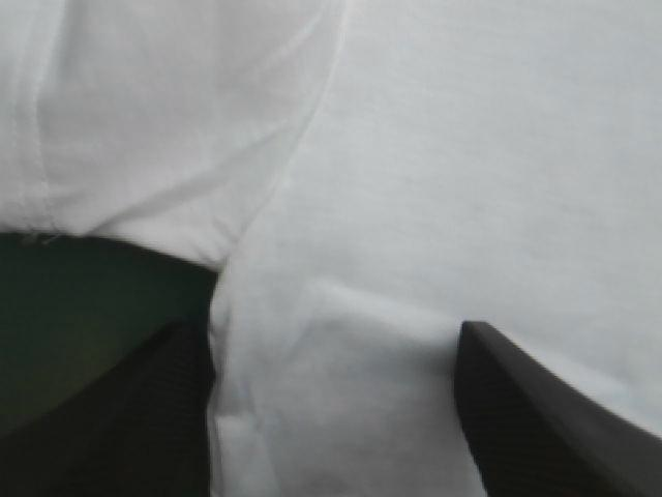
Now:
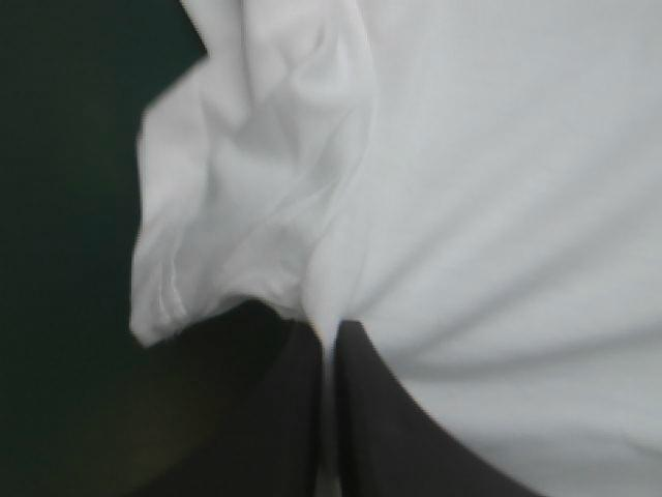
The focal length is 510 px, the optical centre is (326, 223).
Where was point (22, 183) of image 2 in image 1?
out of view
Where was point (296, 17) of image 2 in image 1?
out of view
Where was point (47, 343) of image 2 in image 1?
out of view
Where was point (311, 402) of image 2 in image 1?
on the gripper
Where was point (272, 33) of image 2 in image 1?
out of view
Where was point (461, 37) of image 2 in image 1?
out of view
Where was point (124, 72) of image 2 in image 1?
out of view
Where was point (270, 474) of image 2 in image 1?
on the gripper
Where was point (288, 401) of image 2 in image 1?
on the gripper
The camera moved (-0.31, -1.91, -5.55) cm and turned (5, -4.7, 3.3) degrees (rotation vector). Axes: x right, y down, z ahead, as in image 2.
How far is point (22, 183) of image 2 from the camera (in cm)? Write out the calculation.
Same point in image 1: out of view, so can't triangulate
Depth ≈ 19.8 cm
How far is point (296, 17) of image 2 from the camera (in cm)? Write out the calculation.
Same point in image 1: out of view, so can't triangulate
Depth ≈ 18.2 cm
